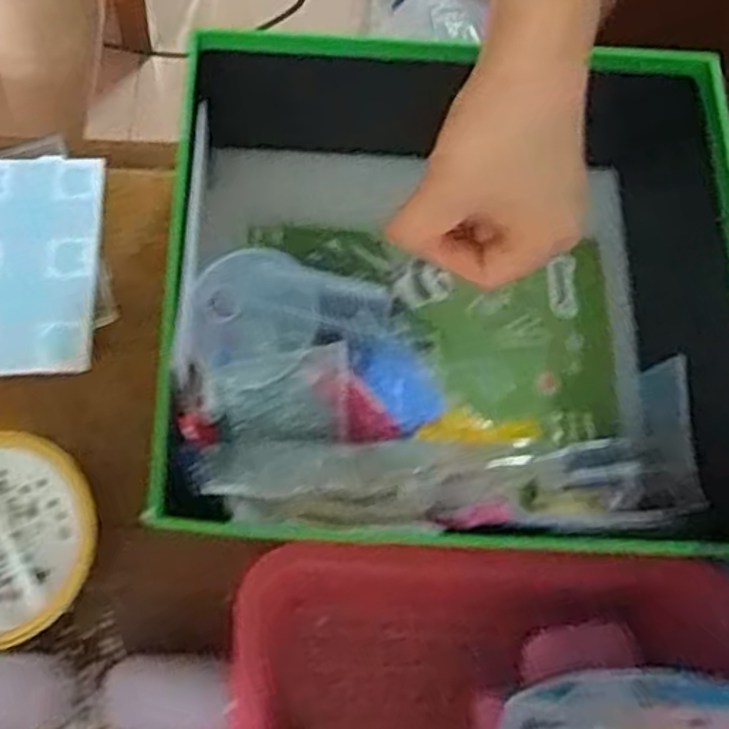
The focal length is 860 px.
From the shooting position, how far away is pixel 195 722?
415 mm

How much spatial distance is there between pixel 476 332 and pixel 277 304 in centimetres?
13.3

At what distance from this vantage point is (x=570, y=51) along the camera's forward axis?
31.0cm

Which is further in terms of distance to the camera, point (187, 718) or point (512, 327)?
point (512, 327)

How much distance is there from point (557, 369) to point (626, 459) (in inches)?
3.11

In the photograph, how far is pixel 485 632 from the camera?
0.485 meters

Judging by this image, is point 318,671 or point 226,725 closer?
point 226,725

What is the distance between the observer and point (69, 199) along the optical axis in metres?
0.509

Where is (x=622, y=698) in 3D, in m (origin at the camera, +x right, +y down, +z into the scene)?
(0.106, 0.137, 0.402)

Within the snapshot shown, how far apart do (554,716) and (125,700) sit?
7.55 inches

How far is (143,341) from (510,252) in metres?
0.263

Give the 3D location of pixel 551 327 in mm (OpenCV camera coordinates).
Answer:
(111, -26, 536)

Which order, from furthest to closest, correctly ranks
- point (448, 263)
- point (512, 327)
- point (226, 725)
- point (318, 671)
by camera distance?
point (512, 327) > point (318, 671) > point (226, 725) > point (448, 263)

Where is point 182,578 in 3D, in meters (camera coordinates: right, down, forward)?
(-0.102, 0.115, 0.488)

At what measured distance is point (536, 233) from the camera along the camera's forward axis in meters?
0.344

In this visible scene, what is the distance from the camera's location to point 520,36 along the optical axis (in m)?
0.306

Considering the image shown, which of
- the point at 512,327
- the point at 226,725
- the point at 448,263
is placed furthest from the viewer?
the point at 512,327

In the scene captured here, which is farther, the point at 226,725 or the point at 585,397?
the point at 585,397

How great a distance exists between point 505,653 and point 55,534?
0.817 feet

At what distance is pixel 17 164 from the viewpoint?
0.516 meters

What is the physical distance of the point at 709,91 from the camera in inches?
17.85

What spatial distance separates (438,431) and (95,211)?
24.4cm

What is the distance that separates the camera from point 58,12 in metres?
0.602
